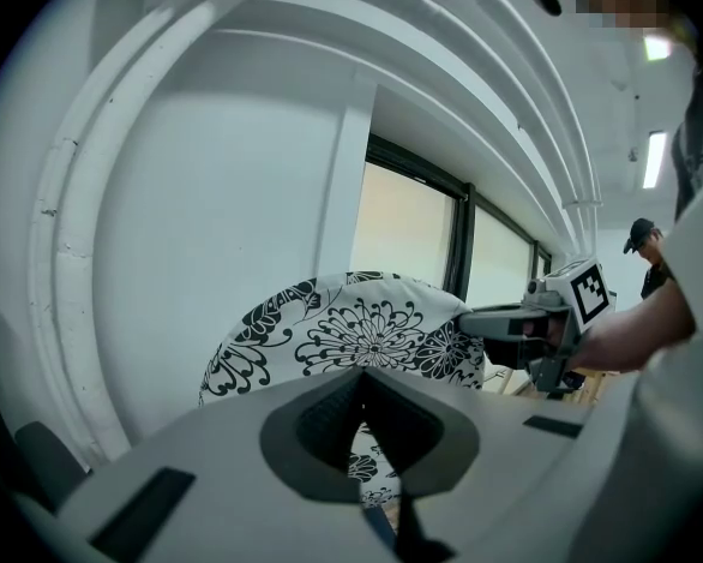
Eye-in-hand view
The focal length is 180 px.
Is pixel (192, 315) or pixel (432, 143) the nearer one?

pixel (192, 315)

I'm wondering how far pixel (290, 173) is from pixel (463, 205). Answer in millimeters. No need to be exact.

1162

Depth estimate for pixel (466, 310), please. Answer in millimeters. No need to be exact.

207

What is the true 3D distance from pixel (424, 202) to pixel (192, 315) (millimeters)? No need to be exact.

1242

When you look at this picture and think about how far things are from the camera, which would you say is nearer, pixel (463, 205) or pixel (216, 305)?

pixel (216, 305)

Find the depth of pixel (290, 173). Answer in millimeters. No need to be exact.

456

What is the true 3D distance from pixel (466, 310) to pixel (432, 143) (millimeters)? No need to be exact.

1013

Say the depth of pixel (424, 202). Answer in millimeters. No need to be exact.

1035

